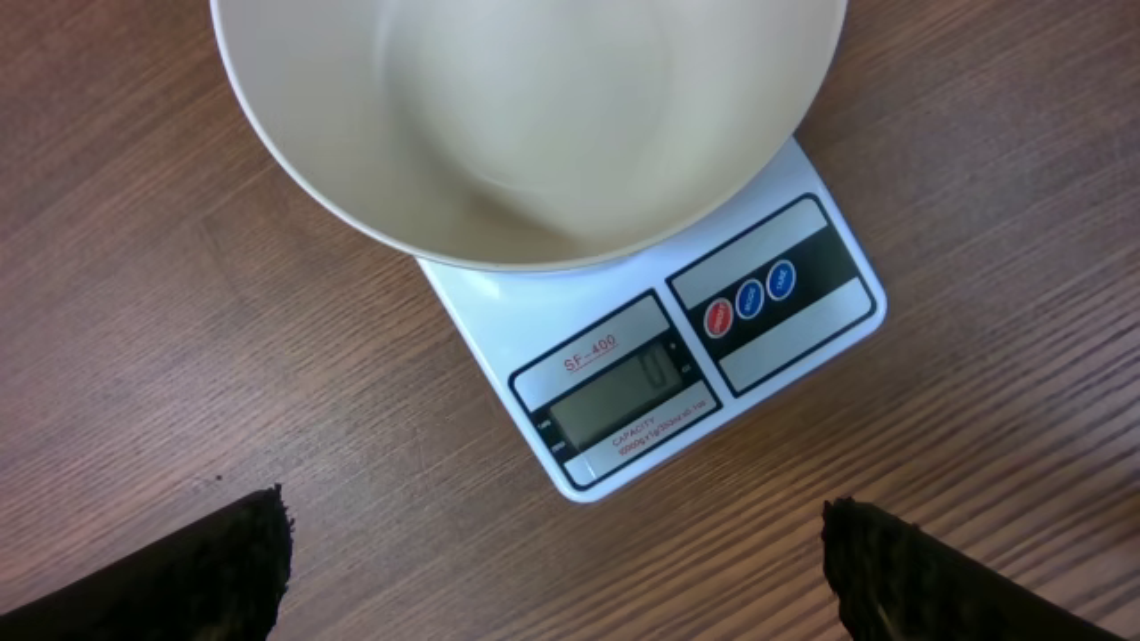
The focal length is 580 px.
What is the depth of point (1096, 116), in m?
0.245
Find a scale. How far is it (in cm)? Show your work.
Position in the image: (631, 349)
Opposite edges: (496, 388), (828, 191)
Apparent span = √((828 − 496)² + (388 − 191)²) = 386 px
Actual span ≈ 15.2 cm
Distance from the camera = focal length × actual span ÷ apparent span = 580 × 15.2 ÷ 386 = 22.8 cm
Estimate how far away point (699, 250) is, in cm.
22.6
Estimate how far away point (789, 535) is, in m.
0.246
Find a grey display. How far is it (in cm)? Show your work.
Position in the image: (638, 383)
Opposite edges: (563, 430), (672, 363)
Apparent span = √((672 − 563)² + (430 − 363)²) = 128 px
Actual span ≈ 5.1 cm
Distance from the camera = focal length × actual span ÷ apparent span = 580 × 5.1 ÷ 128 = 23.1 cm
